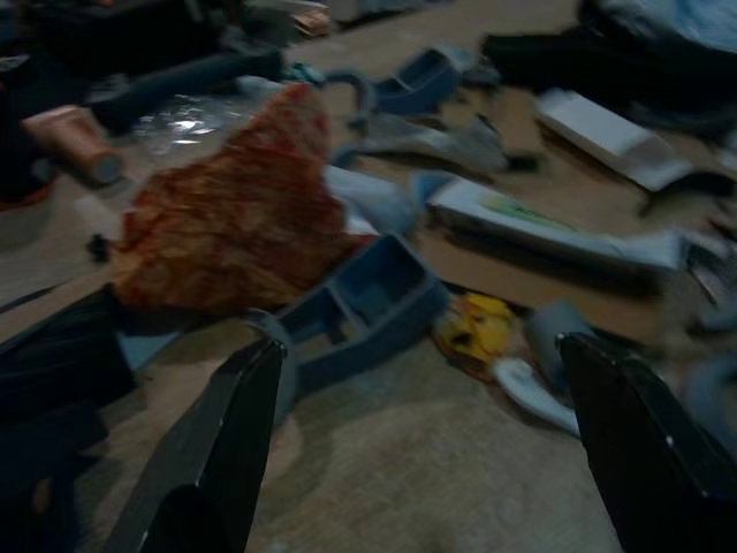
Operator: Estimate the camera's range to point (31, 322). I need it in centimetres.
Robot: 24.4 cm or so.
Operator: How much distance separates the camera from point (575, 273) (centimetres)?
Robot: Estimated at 25.6 cm.
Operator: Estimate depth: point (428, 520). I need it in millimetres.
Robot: Point (428, 520) sits about 183 mm away.
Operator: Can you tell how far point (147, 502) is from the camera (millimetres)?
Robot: Looks like 62 mm.
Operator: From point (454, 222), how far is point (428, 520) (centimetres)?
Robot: Looks like 16.7 cm.
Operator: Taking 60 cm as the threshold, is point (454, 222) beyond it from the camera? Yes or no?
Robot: No.
